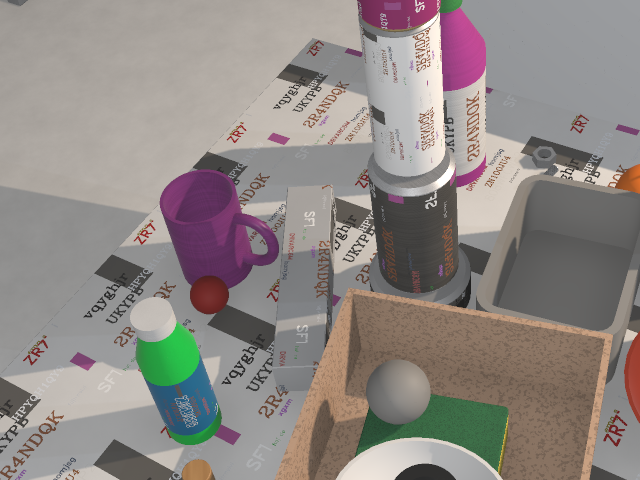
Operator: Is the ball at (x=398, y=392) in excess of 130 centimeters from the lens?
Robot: No
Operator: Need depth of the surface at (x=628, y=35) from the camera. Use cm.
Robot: 113.3 centimeters
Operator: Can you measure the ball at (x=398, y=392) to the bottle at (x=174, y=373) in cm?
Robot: 16.1 centimeters
